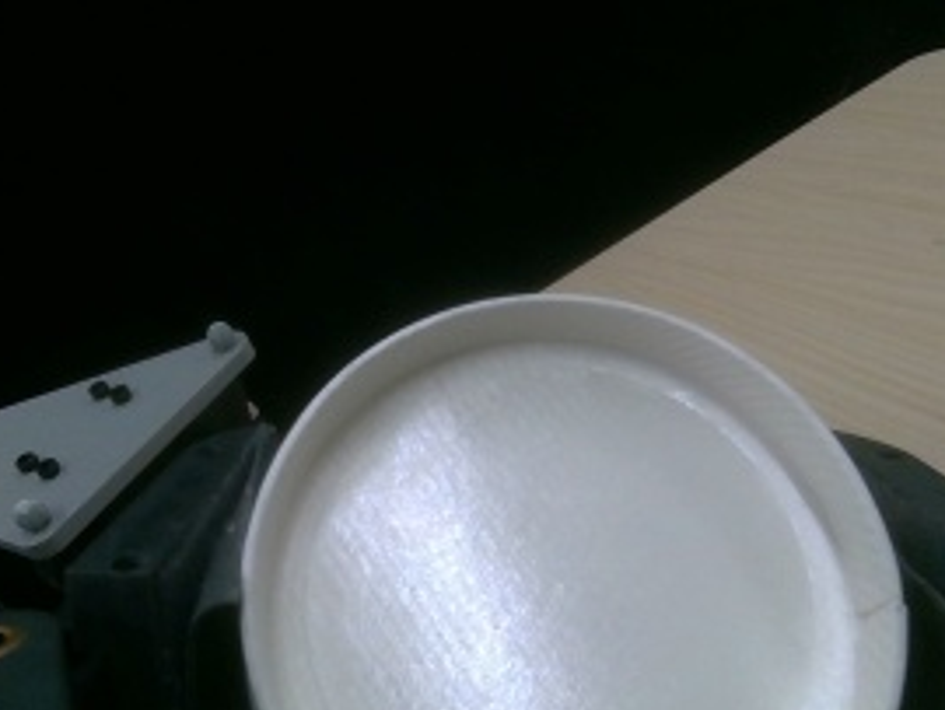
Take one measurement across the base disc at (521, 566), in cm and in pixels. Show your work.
Physical size ≈ 6.3 cm
Edge pixels: (243, 566), (894, 566)
Size in the image = 894 − 243 = 651 px
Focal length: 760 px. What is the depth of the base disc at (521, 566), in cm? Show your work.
Depth = focal length × physical size / size in the image = 760 × 6.3 / 651 = 7.4 cm
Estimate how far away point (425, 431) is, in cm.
8.3
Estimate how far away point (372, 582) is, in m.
0.076
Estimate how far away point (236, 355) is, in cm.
17.8
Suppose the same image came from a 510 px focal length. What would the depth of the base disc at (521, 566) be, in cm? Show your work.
Depth = focal length × physical size / size in the image = 510 × 6.3 / 651 = 4.9 cm
